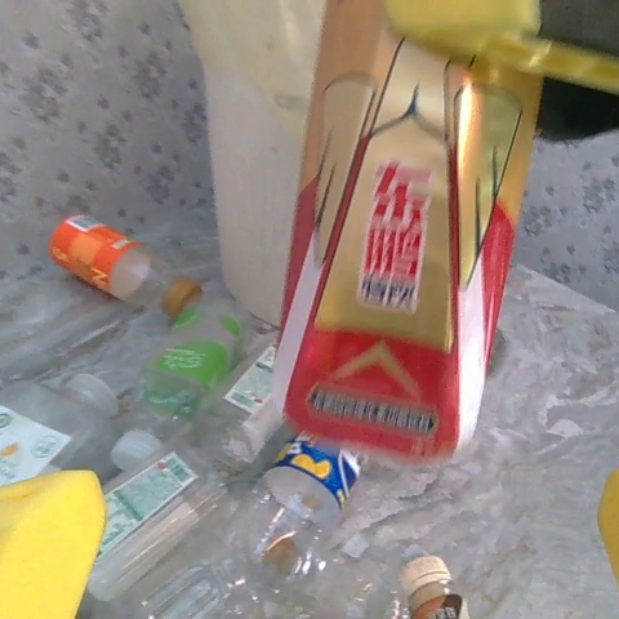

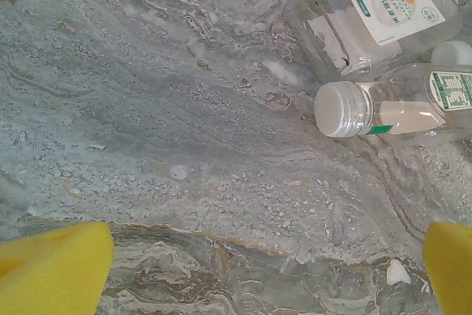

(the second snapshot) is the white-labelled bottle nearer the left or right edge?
Right.
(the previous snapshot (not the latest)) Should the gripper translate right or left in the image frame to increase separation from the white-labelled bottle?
Right.
